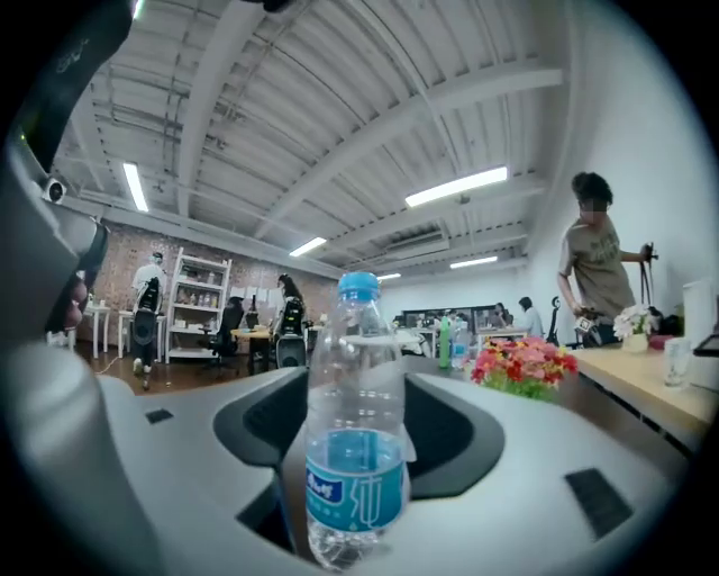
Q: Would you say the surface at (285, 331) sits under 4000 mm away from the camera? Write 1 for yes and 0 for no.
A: 1
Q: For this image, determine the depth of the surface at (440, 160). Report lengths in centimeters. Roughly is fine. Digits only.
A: 187
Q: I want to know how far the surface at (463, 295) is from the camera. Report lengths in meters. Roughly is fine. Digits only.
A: 4.74
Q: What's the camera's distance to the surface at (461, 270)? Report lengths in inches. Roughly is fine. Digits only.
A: 182
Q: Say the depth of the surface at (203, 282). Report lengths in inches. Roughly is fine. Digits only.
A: 107
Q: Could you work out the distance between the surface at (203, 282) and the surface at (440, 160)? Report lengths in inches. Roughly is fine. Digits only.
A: 183
